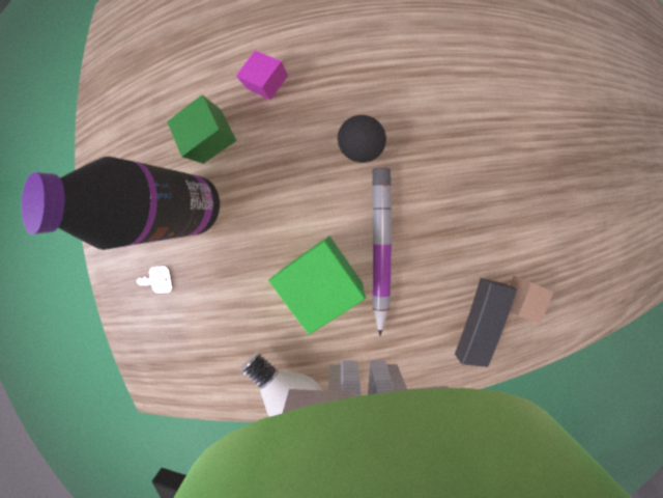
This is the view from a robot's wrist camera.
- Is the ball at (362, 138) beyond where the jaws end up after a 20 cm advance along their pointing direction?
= No
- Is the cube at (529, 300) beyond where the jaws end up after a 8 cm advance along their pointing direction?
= Yes
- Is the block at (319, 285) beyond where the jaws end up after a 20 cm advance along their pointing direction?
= No
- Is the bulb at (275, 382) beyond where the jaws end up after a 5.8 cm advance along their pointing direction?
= Yes
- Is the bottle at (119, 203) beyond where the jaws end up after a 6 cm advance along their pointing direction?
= No
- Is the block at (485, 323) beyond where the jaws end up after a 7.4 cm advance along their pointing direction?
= Yes
